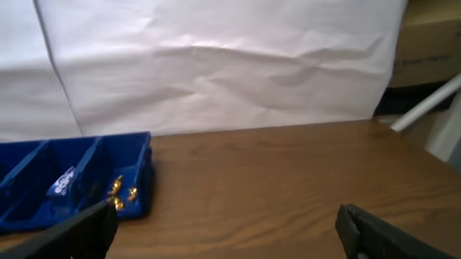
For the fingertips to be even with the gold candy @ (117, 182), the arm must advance 268 mm.
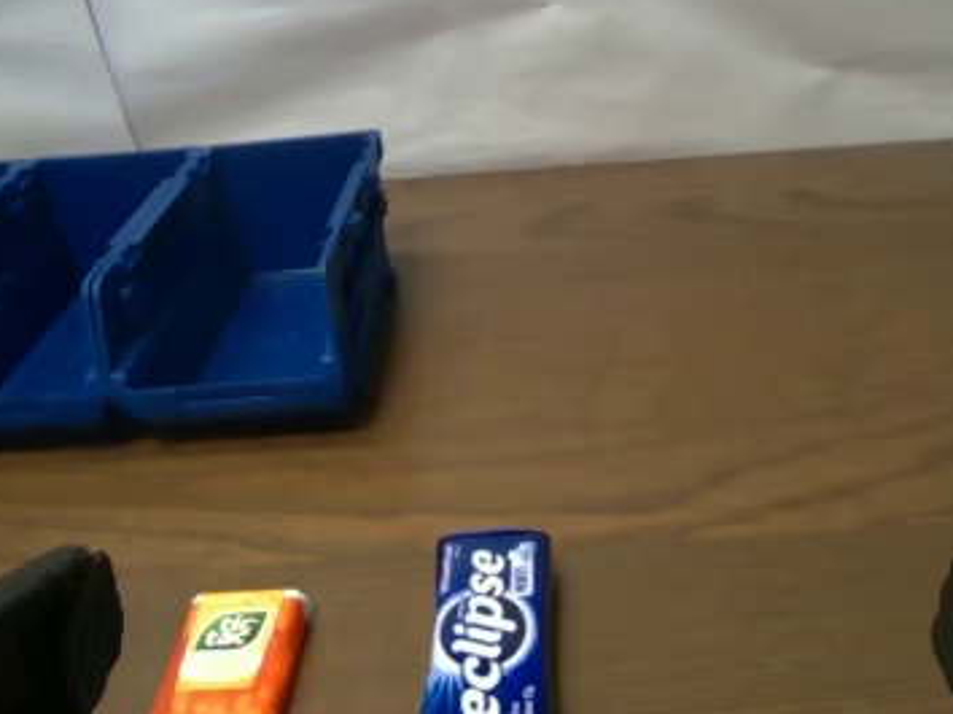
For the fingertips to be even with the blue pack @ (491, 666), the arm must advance 101 mm.
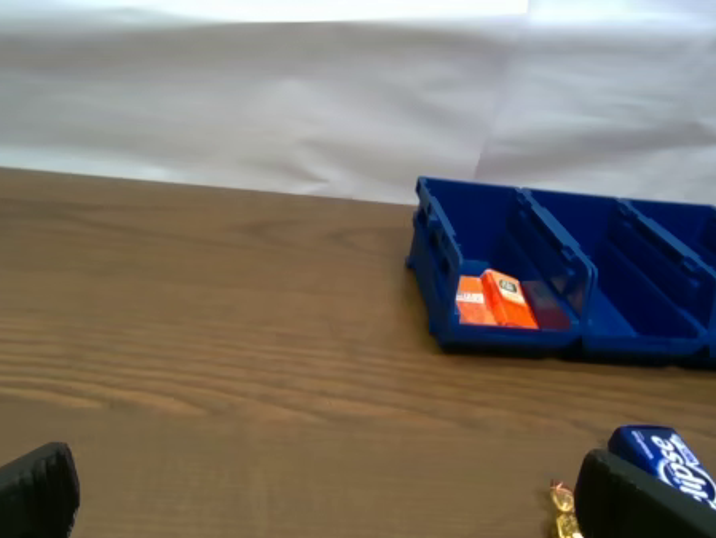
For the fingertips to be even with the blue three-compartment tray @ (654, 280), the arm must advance 329 mm.
